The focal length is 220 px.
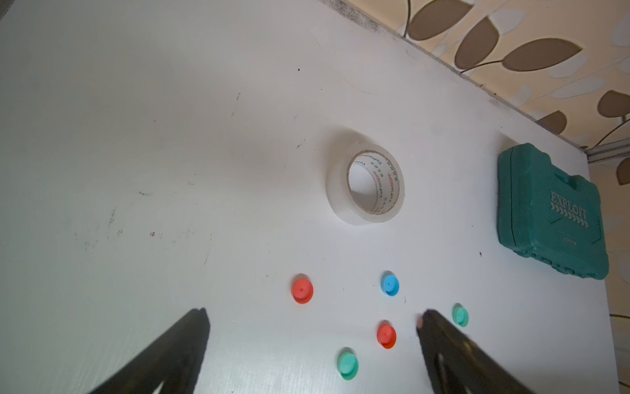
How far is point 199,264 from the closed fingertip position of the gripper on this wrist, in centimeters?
18.9

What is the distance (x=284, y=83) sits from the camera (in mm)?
315

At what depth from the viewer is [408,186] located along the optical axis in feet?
1.179

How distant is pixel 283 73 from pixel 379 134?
173mm

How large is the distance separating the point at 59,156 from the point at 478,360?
1.125 ft

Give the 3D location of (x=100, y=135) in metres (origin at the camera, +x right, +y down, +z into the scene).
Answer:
(-0.223, -0.059, 0.229)

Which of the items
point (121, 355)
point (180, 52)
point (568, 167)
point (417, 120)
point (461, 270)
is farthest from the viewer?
point (568, 167)

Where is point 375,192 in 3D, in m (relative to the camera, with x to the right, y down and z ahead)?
(0.093, -0.006, 0.333)

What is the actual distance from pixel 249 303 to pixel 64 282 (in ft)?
0.546

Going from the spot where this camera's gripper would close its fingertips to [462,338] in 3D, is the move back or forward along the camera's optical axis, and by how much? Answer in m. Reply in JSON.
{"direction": "back", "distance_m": 0.019}

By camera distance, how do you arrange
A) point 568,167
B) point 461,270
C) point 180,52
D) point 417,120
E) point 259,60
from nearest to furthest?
point 180,52 → point 259,60 → point 461,270 → point 417,120 → point 568,167

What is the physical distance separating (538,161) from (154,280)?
24.67 inches

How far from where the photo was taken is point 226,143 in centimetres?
27.1

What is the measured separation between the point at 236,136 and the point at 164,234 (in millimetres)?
132

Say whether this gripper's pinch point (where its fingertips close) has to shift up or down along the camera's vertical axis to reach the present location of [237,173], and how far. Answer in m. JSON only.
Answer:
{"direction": "up", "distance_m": 0.077}

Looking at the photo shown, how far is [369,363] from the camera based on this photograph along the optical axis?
0.924ft

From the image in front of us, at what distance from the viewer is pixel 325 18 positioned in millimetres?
365

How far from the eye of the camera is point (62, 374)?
0.188 meters

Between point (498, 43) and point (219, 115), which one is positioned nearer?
point (219, 115)

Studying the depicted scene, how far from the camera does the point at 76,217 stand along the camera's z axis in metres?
0.210

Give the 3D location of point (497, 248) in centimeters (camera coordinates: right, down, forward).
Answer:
(34.0, 9.0, 40.6)

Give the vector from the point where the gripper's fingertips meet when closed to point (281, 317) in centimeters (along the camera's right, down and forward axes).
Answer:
(-3.9, 8.1, 16.0)

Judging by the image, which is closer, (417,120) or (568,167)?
(417,120)

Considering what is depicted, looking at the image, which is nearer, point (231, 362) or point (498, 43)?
point (231, 362)

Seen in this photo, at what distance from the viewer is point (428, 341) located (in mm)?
88

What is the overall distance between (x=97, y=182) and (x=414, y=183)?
0.412 metres

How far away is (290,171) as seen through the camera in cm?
29.3
